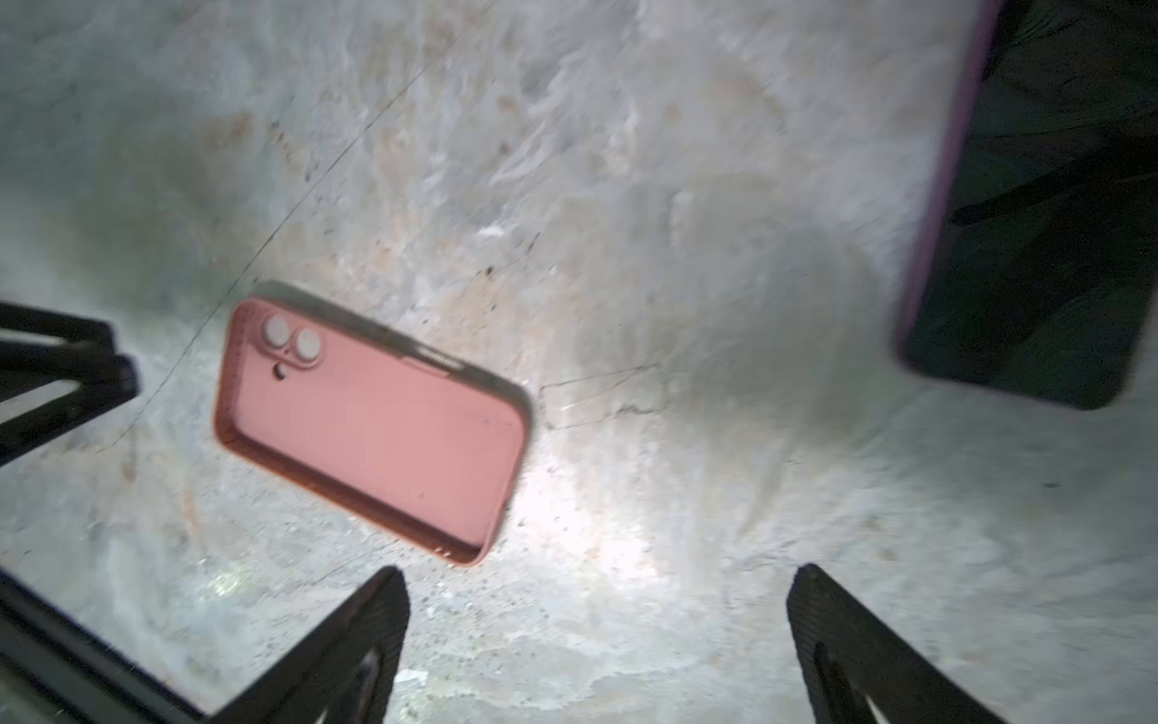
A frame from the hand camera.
physical length of the phone case at 356,418	0.154 metres
the phone case at 356,418 width	0.075 metres
